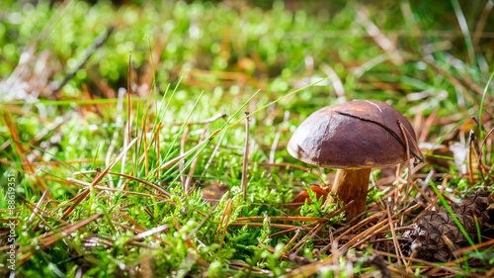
The real width of the mushroom seen at (354, 145) is roughly 0.067 metres.
Lengthwise, the thin dry stalk seen at (115, 189) comes in at around 0.058 metres.
At its longest, the small stick seen at (245, 158) measures roughly 0.053 metres.
Measured in 3D, the distance from the thin dry stalk seen at (115, 189) to the mushroom seen at (354, 145) is 0.129 metres.
The distance from the camera to the thin dry stalk seen at (115, 189) is 0.231 metres.
